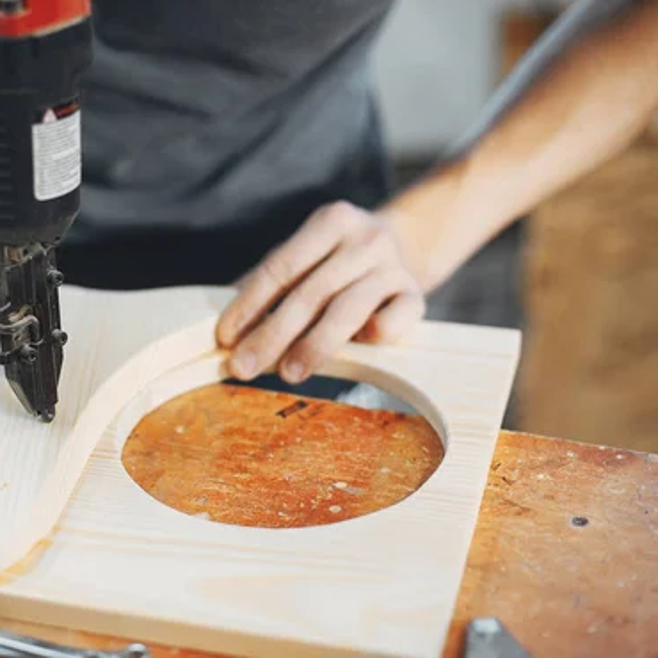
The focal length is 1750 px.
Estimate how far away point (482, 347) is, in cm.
99.9
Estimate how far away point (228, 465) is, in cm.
92.9
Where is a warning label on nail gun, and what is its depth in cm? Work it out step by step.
Position in the image: (57, 152)
Opposite edges: (48, 200), (63, 105)
Size in the image = sqrt((63 - 48)^2 + (200 - 105)^2) = 96 px
Physical size ≈ 4.4 cm
Depth = focal length * physical size / size in the image = 1750 * 4.4 / 96 = 80.2 cm
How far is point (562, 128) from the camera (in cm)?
113.8
